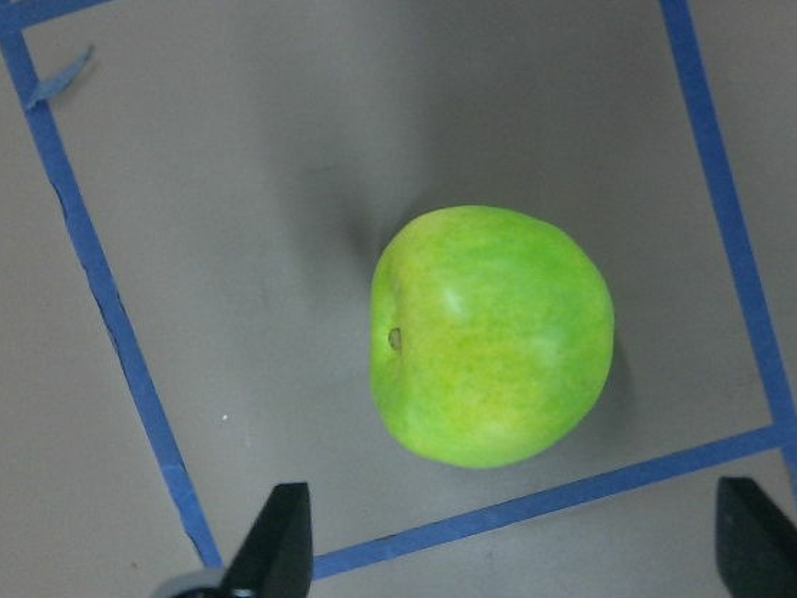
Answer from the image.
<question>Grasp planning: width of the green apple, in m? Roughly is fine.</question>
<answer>0.07 m.</answer>
